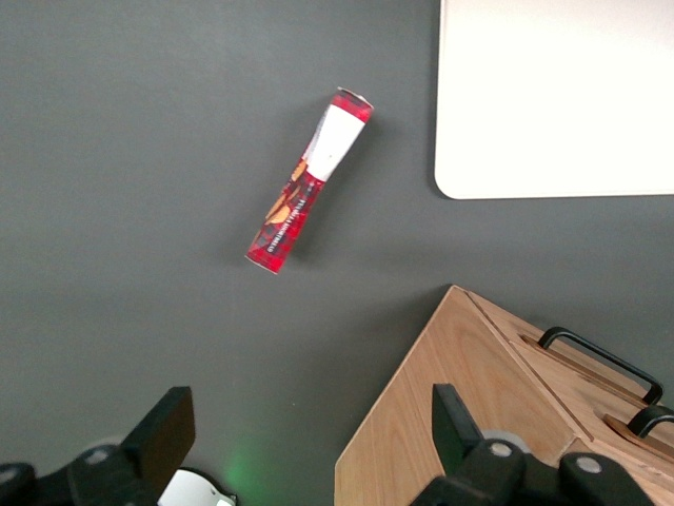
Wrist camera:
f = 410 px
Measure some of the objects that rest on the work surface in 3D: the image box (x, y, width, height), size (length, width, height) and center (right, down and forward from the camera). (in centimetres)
1. red snack box: [246, 89, 127, 184]; [20.6, 4.2, 11.0]; [-3.2, -8.5, 48.1] cm

